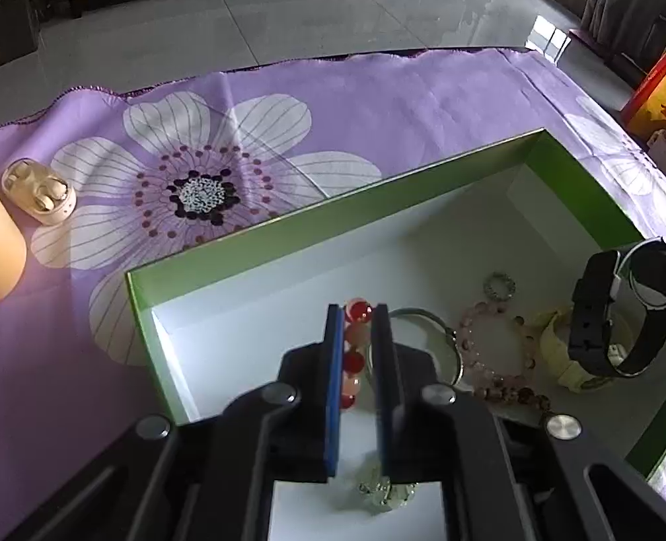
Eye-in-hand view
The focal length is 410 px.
Between pixel [401, 287] and pixel [100, 390], which is nearer the lens?
=> Pixel [100, 390]
Would you say pixel [635, 65] is behind pixel [221, 49], depth-wise, from the camera's view?
=> Yes
As seen in the photo, which lies farther from the camera: pixel [82, 209] or pixel [78, 327]?
=> Pixel [82, 209]
Guess how far pixel [528, 329] is from the lens. Use cm. A rough figure will do. Don't use digits.
=> Twenty-four centimetres
Length of the straight line joining pixel [401, 287] and pixel [100, 390], in cm? A rough figure will do. Don't use digits.
=> Nineteen centimetres
Let me check the distance from pixel [221, 49] to pixel [82, 209]. Use cm. A rough figure will do. Don't use digits.
=> One hundred nine centimetres
